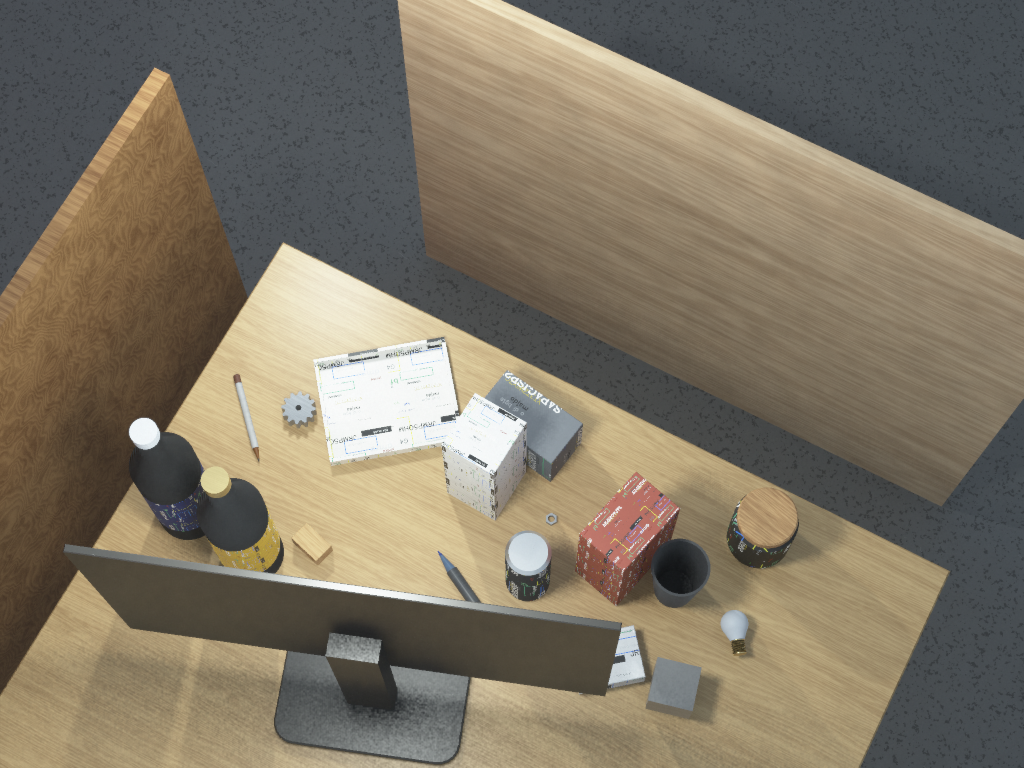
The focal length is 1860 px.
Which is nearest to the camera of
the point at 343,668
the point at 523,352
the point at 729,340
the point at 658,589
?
the point at 343,668

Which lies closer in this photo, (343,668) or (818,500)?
(343,668)

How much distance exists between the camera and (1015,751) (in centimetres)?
287.6

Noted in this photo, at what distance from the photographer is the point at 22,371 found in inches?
83.11

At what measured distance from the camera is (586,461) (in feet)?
7.515

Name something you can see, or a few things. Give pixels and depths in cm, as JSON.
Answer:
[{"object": "bottle", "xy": [167, 477], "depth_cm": 206.3}, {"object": "can", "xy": [528, 565], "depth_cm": 210.8}]

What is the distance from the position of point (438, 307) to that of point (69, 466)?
906 millimetres

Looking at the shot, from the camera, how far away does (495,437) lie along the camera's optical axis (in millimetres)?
2102

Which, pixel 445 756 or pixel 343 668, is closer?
pixel 343 668

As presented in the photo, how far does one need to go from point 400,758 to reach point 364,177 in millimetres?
1329

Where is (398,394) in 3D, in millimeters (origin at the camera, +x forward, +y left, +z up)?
(2318, 141, -13)

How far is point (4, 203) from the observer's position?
3202 millimetres

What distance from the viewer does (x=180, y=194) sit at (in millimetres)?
2304

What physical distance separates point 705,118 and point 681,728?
0.738 meters

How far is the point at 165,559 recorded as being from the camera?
176.5 centimetres

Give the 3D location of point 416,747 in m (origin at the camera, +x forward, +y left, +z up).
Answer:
(2.161, 0.111, -0.422)

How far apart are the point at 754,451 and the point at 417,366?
2.922ft

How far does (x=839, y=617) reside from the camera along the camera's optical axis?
2.223 metres
